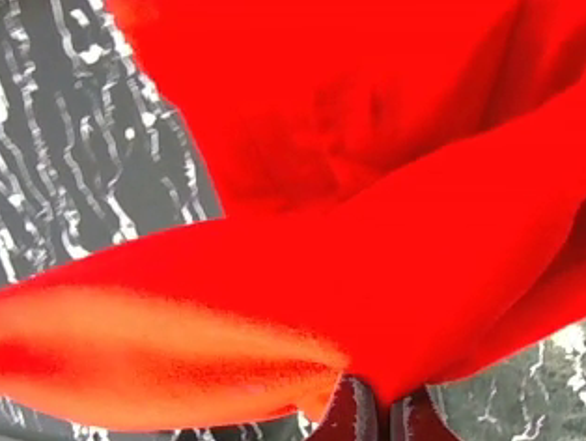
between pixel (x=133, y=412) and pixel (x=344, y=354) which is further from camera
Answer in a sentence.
That's pixel (x=133, y=412).
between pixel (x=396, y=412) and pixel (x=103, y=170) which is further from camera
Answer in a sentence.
That's pixel (x=103, y=170).
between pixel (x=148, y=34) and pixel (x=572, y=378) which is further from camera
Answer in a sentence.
That's pixel (x=148, y=34).
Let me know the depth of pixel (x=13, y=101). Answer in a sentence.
I'd estimate 510 millimetres.
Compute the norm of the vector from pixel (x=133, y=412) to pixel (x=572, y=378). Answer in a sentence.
I get 211 millimetres.
